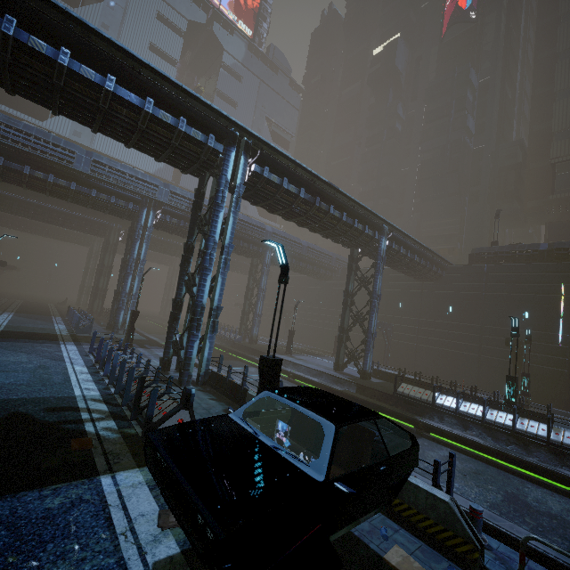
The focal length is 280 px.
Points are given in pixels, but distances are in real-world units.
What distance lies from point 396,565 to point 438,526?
119 cm

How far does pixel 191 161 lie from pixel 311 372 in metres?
17.2

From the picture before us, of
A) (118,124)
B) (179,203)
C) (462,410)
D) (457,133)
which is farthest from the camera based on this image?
(457,133)

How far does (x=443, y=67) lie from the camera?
169 feet

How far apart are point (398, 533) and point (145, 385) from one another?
833cm

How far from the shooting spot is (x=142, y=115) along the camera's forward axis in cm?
1111

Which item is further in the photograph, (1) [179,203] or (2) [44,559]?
(1) [179,203]

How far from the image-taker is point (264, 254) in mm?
35188

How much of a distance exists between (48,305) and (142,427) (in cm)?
4546

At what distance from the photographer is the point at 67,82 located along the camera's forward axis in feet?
32.1

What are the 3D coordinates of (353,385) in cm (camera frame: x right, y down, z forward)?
(475, 699, 1988)

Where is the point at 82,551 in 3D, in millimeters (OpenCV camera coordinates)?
(-2830, 3725, 3980)

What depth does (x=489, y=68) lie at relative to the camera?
4638 centimetres

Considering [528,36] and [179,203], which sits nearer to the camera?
[179,203]

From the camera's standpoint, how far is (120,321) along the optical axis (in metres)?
23.9

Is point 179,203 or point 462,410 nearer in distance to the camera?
point 462,410

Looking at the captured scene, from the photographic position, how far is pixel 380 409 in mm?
16375

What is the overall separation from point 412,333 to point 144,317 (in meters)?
44.8

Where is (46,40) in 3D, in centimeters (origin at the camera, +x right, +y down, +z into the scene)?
(-778, -798, 930)

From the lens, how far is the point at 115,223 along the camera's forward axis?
121 ft

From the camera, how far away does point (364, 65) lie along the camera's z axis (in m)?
66.9

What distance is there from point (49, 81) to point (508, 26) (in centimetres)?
6962

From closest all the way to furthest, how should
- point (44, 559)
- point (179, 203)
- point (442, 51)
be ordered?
point (44, 559)
point (179, 203)
point (442, 51)
